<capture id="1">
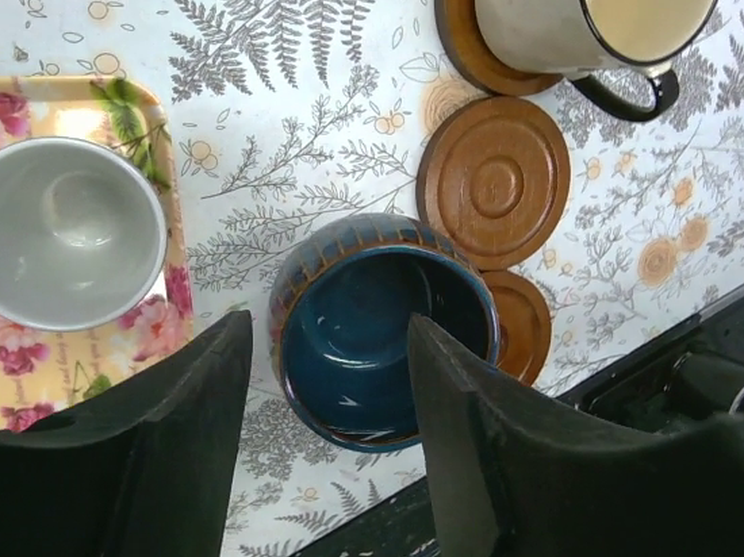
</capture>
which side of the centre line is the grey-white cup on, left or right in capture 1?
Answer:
Left
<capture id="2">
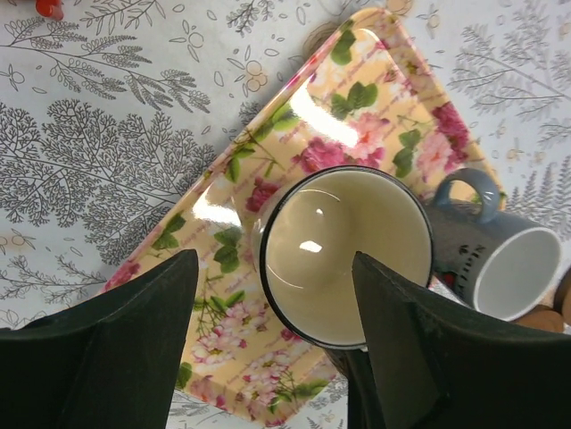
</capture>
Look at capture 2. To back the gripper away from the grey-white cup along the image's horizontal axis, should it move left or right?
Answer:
Left
